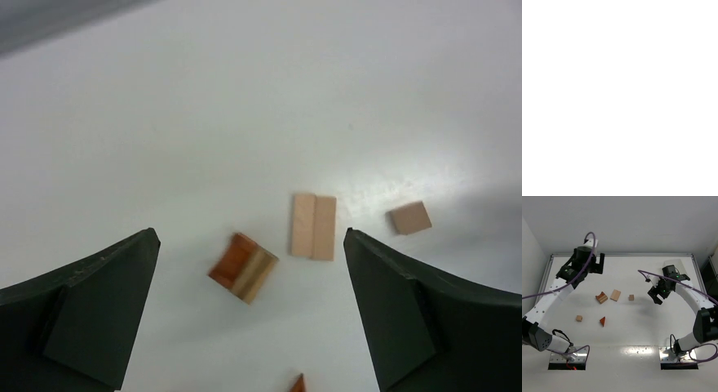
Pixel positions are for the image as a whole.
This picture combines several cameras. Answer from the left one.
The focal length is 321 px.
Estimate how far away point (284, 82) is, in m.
0.411
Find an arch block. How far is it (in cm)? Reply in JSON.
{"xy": [243, 266], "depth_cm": 37.4}
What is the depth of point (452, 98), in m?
0.387
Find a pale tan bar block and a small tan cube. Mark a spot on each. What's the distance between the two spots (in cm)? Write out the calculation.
Pale tan bar block: pixel (318, 226), depth ≈ 38.3 cm
Small tan cube: pixel (409, 217), depth ≈ 37.3 cm
Gap across the image ≈ 10.7 cm
Depth gap = 38.3 − 37.3 = 1.0 cm
Distance = √(gap across the image² + depth gap²) = √(10.7² + 1.0²) = 10.7 cm
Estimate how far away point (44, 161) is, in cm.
43.7
